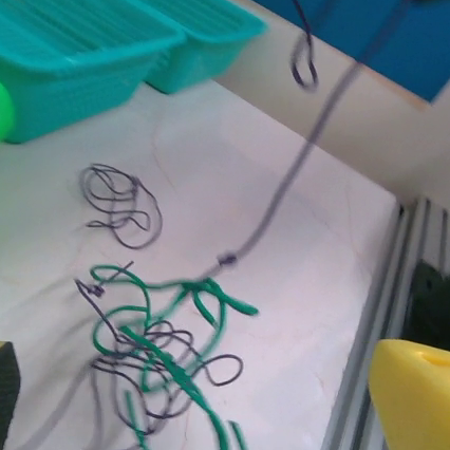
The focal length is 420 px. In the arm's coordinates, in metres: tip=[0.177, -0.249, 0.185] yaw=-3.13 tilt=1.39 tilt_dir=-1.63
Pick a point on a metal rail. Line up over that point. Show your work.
Metal rail: at (376, 293)
Going straight down, the gripper lands: below the image
Gap right in the image ~ 0.270 m
Gap up in the image ~ 0.240 m
Image right, in the arm's axes = (cos(yaw), sin(yaw)) = (cos(-3.13), sin(-3.13)) = (-1.000, -0.012)
Image up, in the arm's axes = (-sin(yaw), cos(yaw)) = (0.012, -1.000)
Move = gap right * image right + gap up * image up = 0.270 * (-1.000, -0.012) + 0.240 * (0.012, -1.000) = (-0.267, -0.243) m
Goal = tip + move = (0.177, -0.249) + (-0.267, -0.243) = (-0.090, -0.492) m
Distance to move = sqrt((-0.267)**2 + (-0.243)**2) = 0.361 m
Lined up before the move (within 0.02 m)? 0.361 >= 0.02, so no
